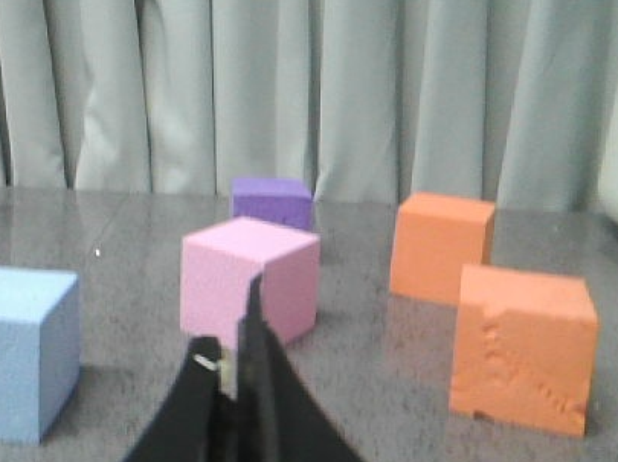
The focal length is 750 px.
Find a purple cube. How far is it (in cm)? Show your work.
Position in the image: (281, 202)
Endpoints: (231, 198), (311, 205)
Apparent size = sqrt((311 - 231)^2 + (205 - 198)^2) = 80 px
True size: about 6.1 cm
Depth = focal length * true size / apparent size = 750 * 6.1 / 80 = 57.2 cm
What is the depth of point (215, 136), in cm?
78.5
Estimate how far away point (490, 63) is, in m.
0.762
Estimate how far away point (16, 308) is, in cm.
34.3
